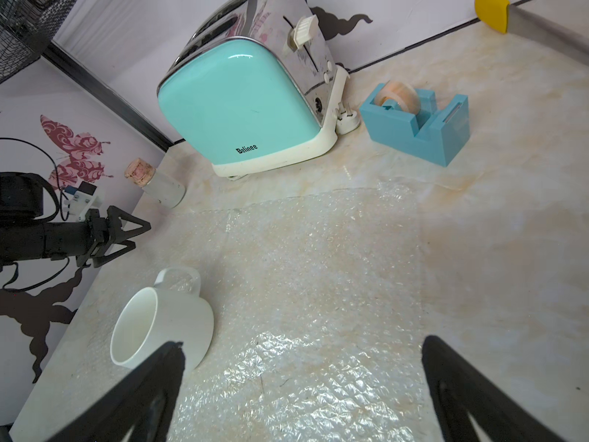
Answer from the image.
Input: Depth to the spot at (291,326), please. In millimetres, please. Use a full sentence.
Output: From where the picture was taken, the spot at (291,326) is about 294 millimetres away.
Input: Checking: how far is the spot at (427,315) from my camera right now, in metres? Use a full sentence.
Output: Looking through the camera, the spot at (427,315) is about 0.224 metres away.
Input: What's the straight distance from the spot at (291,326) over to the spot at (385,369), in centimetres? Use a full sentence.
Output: The distance separating the spot at (291,326) and the spot at (385,369) is roughly 11.1 centimetres.
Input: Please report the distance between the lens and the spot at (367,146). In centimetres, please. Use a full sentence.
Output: The spot at (367,146) has a depth from the camera of 36.2 centimetres.
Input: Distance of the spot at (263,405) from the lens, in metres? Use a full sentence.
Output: The spot at (263,405) lies at roughly 0.268 metres from the camera.
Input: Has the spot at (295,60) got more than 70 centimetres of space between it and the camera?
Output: no
